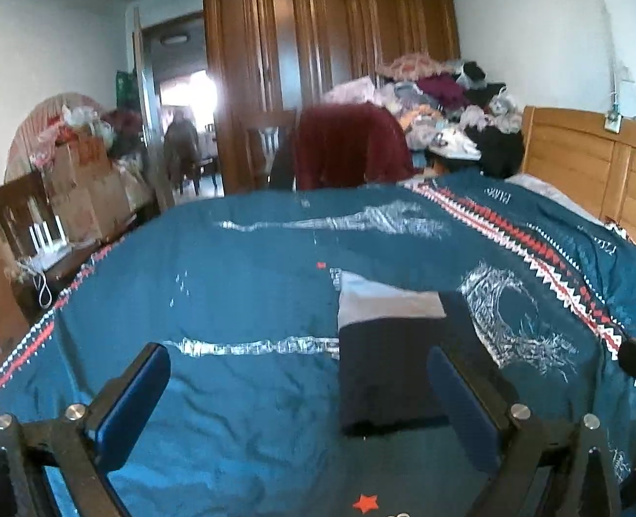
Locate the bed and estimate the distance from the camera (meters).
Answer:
(227, 297), 0.671 meters

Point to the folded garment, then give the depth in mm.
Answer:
(387,370), 468 mm

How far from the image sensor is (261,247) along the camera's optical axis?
88.1 centimetres

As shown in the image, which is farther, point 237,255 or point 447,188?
point 447,188

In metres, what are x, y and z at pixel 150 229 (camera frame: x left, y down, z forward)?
(0.652, -0.117, 1.052)

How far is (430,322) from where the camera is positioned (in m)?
0.54

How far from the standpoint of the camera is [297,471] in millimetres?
319

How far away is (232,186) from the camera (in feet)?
7.18

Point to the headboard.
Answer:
[617, 175]

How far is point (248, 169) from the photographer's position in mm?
2140

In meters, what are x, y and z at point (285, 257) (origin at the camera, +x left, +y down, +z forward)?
(0.091, -0.004, 0.835)

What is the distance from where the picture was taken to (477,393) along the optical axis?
0.260 ft

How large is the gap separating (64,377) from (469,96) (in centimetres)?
222.7

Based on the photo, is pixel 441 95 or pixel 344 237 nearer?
pixel 344 237

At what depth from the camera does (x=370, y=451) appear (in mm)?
342

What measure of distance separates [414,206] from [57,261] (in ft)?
6.12

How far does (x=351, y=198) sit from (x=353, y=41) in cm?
136.1

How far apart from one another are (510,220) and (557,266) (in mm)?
319

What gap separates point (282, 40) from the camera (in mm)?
1759

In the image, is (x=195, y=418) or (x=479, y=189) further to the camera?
(x=479, y=189)
